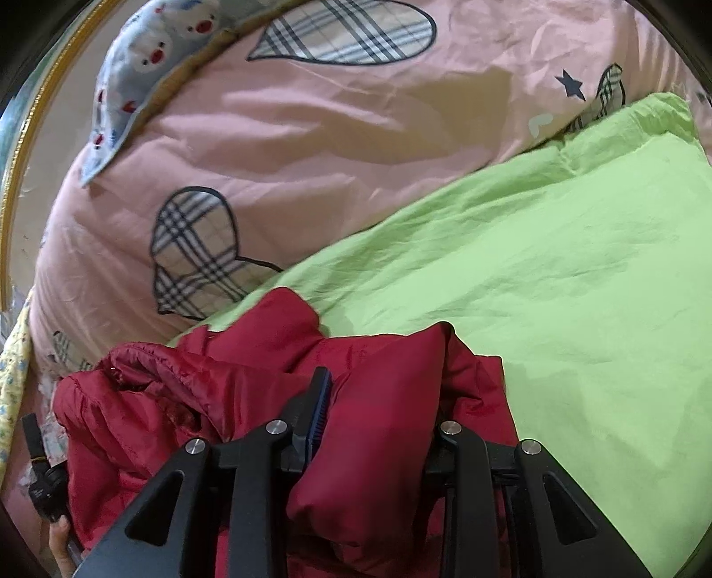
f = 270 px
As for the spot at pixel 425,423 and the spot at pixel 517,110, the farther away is the spot at pixel 517,110.
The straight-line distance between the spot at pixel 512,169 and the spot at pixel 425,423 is 27.2 cm.
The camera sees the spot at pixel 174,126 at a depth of 20.3 cm.
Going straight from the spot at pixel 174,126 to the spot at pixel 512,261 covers 36.8 cm.
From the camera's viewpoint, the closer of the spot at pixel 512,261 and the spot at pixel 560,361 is the spot at pixel 560,361.
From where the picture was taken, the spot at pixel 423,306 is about 21.8 cm away.
